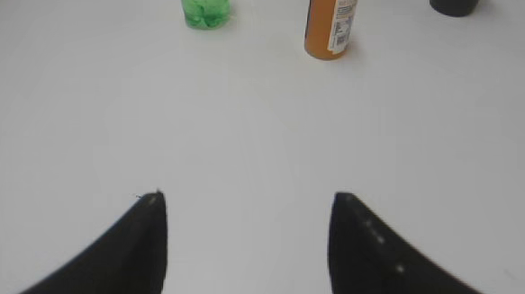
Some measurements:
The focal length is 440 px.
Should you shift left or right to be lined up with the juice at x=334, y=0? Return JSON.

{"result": "right"}

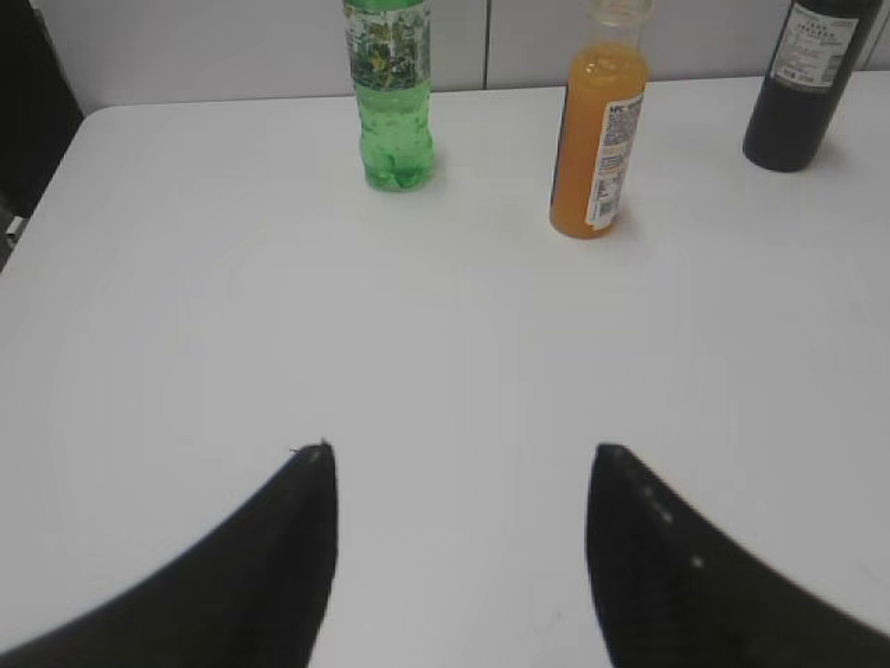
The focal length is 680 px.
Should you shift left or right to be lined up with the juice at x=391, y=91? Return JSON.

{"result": "left"}

